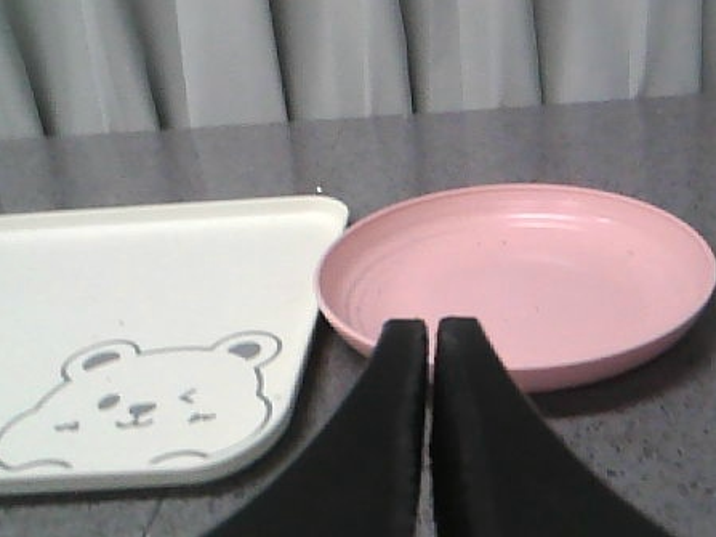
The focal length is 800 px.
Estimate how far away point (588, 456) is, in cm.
30.2
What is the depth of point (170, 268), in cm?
47.4
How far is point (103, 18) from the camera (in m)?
0.764
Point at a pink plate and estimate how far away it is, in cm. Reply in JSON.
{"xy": [582, 282], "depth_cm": 41.7}
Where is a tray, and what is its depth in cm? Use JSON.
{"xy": [111, 348], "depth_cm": 39.5}
